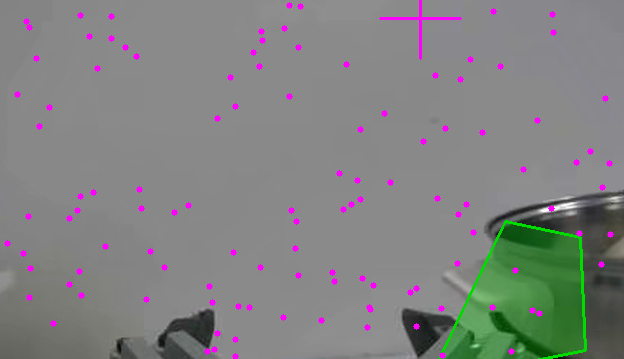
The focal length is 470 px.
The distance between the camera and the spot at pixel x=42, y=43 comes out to 63.2 cm.
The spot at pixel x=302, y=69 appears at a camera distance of 64.1 cm.
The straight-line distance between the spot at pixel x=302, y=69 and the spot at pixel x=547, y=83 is 32.9 cm.
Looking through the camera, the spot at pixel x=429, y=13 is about 64.0 cm away.
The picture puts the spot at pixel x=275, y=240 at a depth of 65.9 cm.
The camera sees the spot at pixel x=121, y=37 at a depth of 63.3 cm.
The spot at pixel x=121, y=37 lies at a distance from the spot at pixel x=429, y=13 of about 41.4 cm.
